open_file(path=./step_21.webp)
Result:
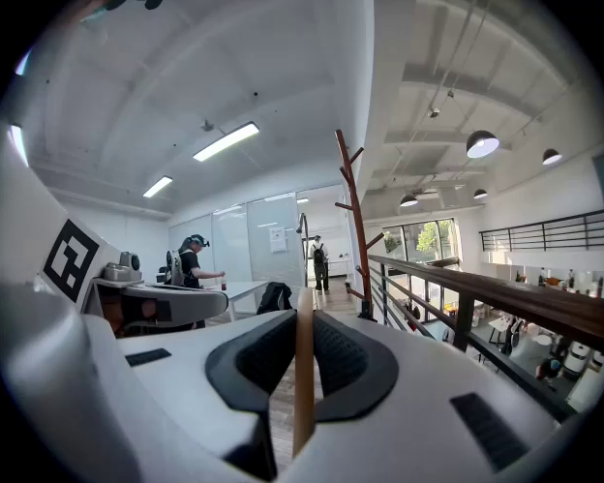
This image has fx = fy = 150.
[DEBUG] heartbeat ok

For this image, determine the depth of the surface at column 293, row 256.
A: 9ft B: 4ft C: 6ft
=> A: 9ft
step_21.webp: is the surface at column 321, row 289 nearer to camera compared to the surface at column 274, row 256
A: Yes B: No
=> B: No
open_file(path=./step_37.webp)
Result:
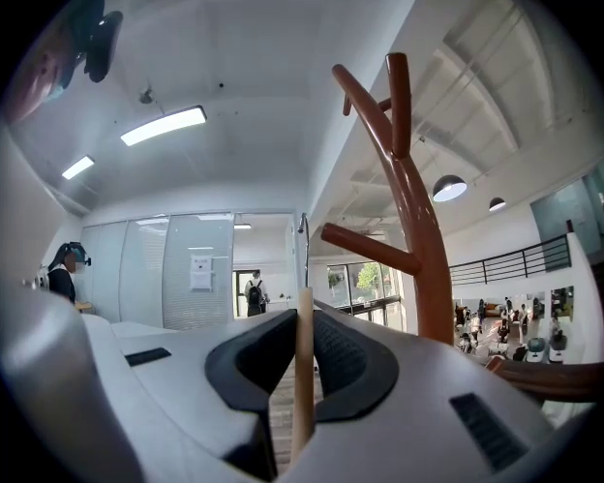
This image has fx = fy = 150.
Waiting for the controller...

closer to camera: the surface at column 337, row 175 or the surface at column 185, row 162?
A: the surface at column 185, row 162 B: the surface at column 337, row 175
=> B: the surface at column 337, row 175
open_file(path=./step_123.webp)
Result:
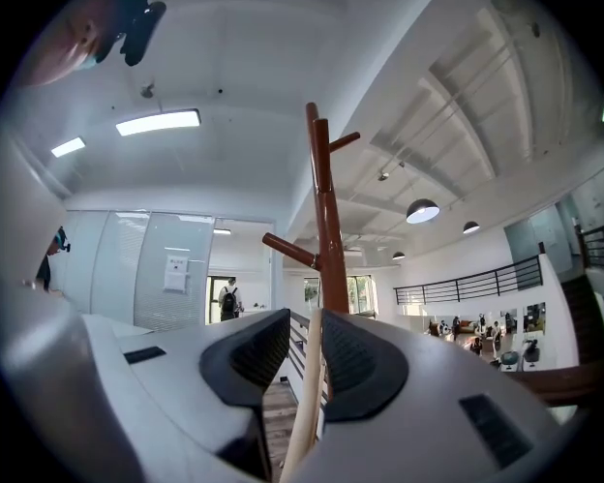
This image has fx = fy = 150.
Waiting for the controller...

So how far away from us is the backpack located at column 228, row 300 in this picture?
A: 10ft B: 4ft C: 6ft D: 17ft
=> A: 10ft
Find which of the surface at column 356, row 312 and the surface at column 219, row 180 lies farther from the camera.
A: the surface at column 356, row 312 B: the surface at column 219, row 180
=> A: the surface at column 356, row 312
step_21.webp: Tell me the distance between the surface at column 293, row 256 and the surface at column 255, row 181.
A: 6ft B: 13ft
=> A: 6ft
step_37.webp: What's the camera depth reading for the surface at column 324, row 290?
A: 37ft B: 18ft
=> B: 18ft
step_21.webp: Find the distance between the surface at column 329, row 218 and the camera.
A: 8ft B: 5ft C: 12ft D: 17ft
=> D: 17ft
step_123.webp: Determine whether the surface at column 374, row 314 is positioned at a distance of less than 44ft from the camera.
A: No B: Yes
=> B: Yes
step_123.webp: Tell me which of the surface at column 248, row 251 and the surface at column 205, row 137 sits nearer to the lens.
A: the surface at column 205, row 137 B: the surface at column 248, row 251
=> A: the surface at column 205, row 137
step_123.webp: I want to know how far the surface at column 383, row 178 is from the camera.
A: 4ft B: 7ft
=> B: 7ft
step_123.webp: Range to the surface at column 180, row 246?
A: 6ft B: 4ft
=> A: 6ft
